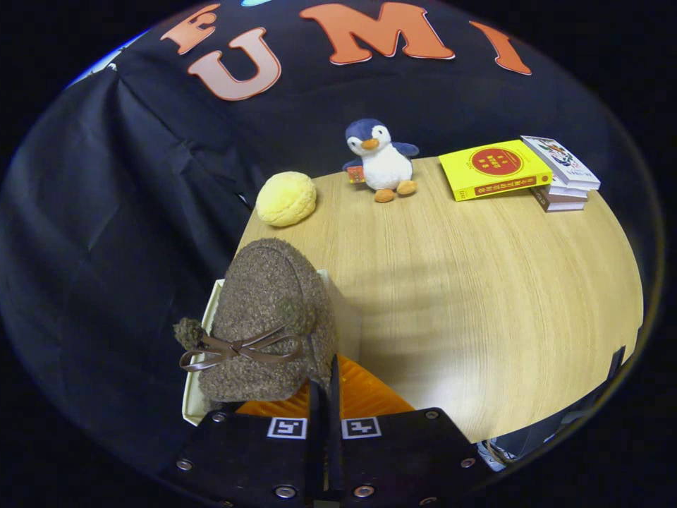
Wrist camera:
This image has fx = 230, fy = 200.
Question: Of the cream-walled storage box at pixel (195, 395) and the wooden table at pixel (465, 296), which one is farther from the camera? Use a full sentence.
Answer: Comparing the cream-walled storage box at pixel (195, 395) and the wooden table at pixel (465, 296), the more distant object is the wooden table.

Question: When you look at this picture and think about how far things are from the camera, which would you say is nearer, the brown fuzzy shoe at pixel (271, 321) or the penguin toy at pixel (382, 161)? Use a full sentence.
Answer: Weighing the brown fuzzy shoe at pixel (271, 321) against the penguin toy at pixel (382, 161) for camera distance, the nearer is the brown fuzzy shoe.

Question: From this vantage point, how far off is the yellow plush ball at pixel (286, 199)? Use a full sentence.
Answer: The yellow plush ball at pixel (286, 199) lies at roughly 530 millimeters from the camera.

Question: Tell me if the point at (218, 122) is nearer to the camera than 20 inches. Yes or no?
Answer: no

